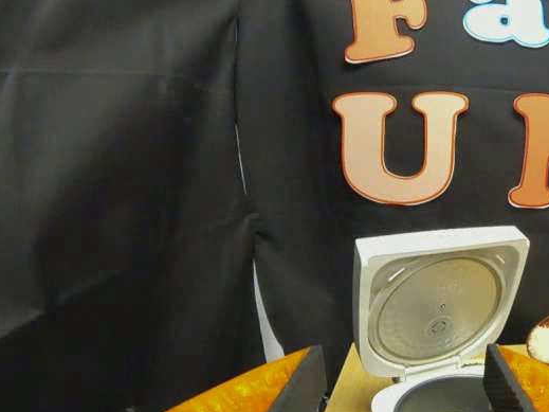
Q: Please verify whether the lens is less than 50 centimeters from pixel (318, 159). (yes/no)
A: no
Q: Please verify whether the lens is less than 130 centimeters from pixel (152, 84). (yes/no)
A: yes
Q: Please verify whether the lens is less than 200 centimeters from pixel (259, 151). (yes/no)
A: yes
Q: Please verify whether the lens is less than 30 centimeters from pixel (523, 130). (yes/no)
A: no
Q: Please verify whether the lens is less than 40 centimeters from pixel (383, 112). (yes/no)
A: no
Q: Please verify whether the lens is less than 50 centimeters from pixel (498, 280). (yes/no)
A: yes
